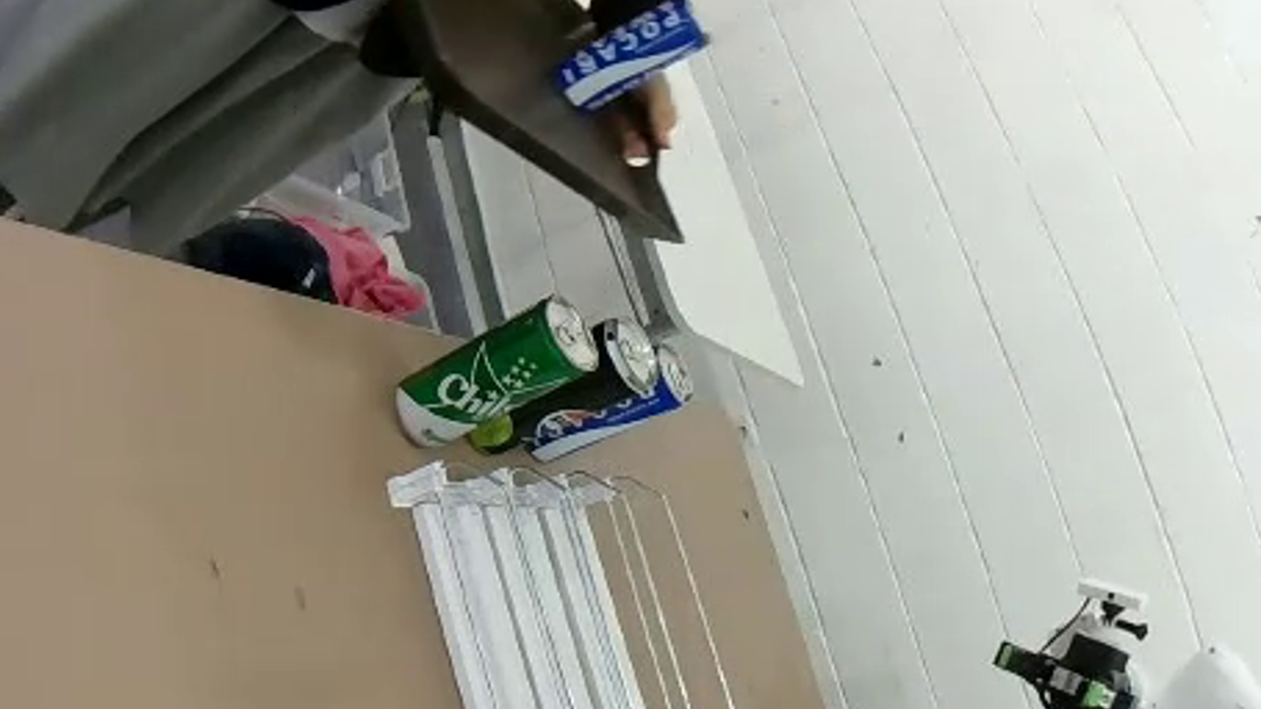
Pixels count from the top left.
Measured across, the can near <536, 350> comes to 4.7 centimeters.
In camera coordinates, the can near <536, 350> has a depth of 58.5 centimeters.
